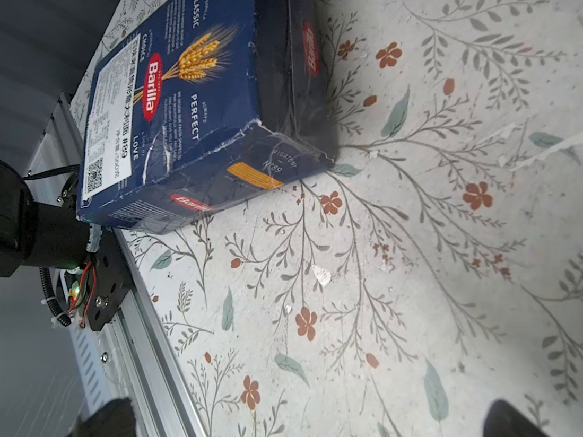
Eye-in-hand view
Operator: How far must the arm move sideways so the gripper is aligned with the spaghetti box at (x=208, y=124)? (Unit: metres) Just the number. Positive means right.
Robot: -0.053
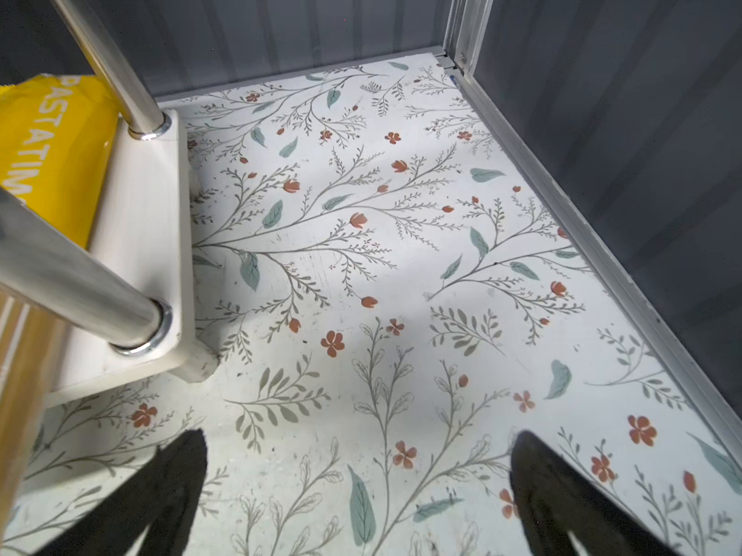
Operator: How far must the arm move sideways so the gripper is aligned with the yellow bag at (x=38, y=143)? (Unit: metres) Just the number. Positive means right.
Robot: -0.190
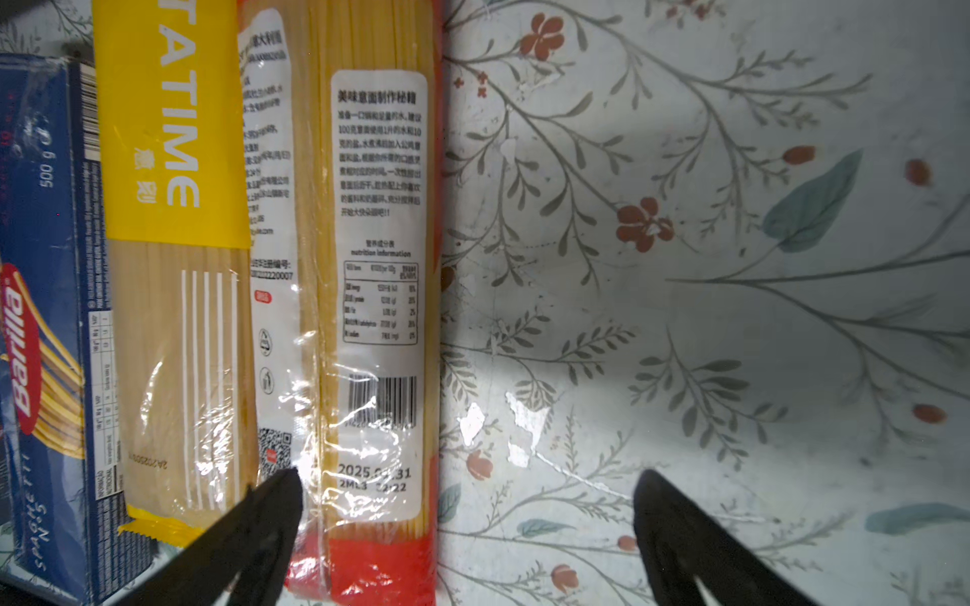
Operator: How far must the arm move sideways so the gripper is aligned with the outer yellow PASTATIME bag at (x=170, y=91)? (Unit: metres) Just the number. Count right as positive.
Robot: -0.123
